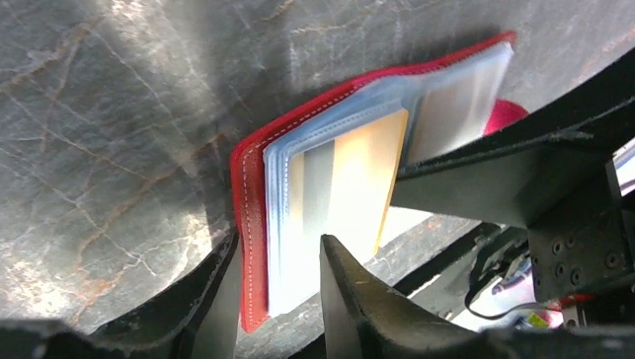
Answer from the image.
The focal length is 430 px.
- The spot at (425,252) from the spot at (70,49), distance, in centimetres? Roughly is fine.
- 26 cm
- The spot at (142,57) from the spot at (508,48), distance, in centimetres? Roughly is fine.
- 17 cm
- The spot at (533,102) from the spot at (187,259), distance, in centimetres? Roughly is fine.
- 23 cm
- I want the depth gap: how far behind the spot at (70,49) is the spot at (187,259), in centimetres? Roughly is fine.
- 6 cm
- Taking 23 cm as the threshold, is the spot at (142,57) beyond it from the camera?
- Nope
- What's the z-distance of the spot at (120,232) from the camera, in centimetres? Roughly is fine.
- 13 cm
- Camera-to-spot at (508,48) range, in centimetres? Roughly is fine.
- 20 cm
